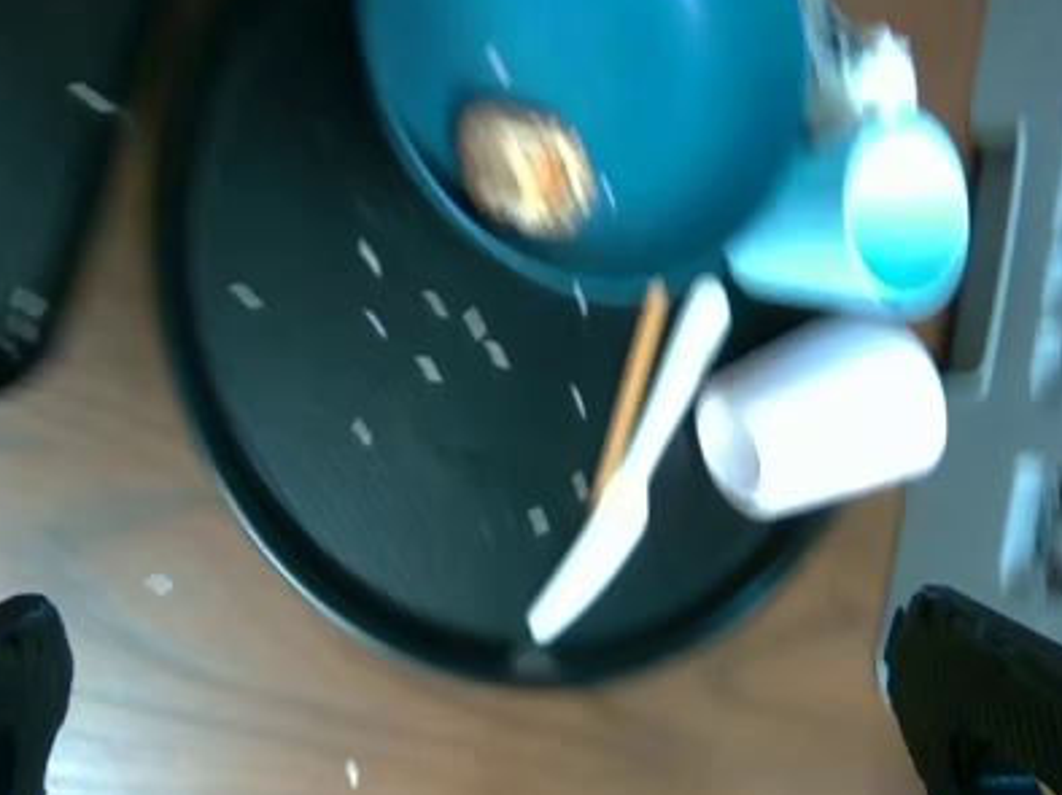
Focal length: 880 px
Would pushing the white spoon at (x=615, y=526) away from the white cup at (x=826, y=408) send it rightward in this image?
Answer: no
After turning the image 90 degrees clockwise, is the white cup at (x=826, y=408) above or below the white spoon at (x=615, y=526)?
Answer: below
